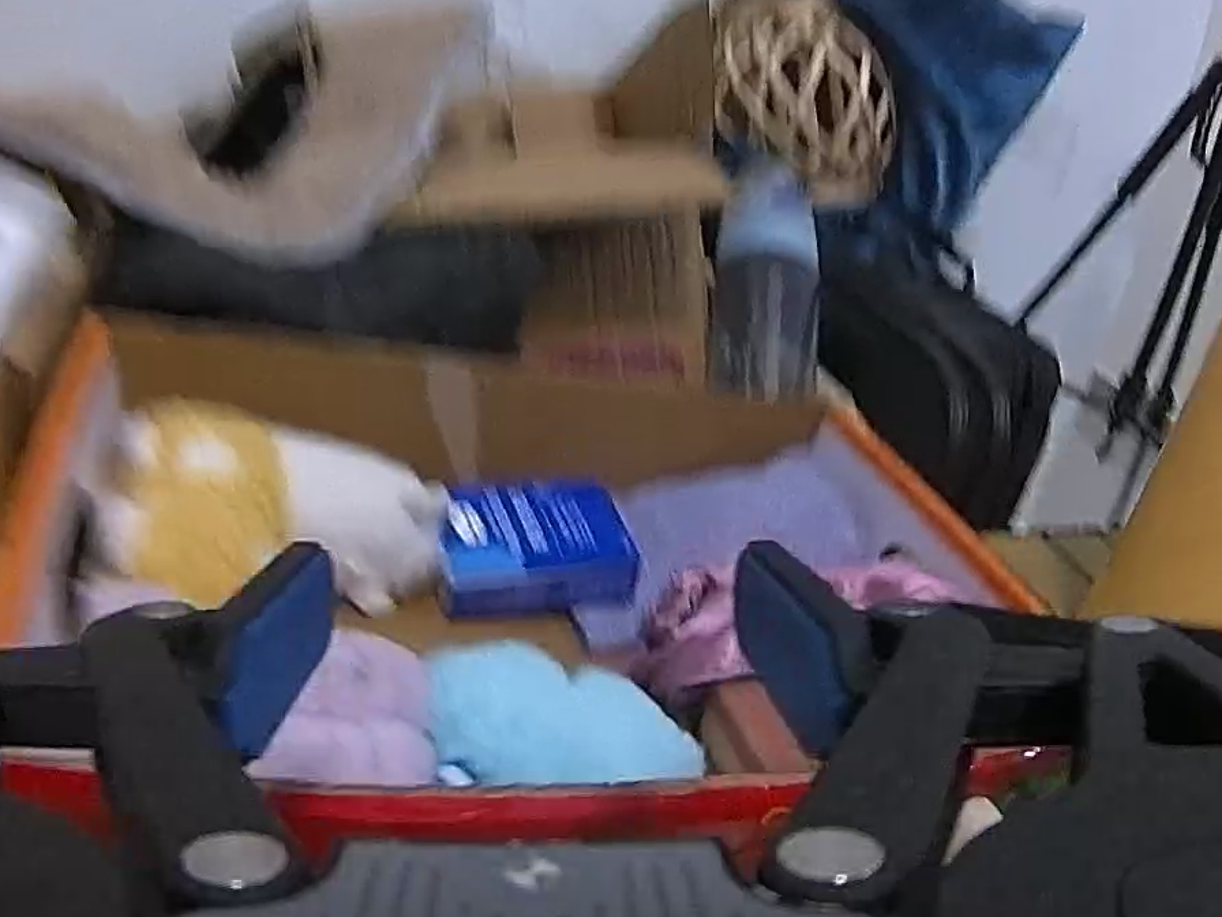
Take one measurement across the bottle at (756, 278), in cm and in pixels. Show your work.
Physical size ≈ 6.9 cm
Edge pixels: (715, 277), (819, 281)
Apparent size = sqrt((819 - 715)^2 + (281 - 277)^2) = 104 px
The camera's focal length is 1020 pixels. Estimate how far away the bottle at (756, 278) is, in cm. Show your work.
Depth = focal length * physical size / apparent size = 1020 * 6.9 / 104 = 67.7 cm
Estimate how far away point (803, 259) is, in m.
0.655
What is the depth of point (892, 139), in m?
0.884
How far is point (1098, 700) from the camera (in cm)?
7.5
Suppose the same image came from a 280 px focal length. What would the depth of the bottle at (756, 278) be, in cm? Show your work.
Depth = focal length * physical size / apparent size = 280 * 6.9 / 104 = 18.6 cm
